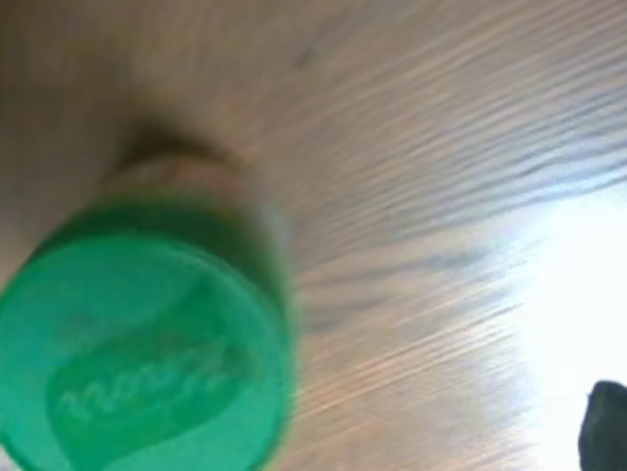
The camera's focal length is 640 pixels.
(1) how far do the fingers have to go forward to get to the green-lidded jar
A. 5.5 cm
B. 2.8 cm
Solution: B
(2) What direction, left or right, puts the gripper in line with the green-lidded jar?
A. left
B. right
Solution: A
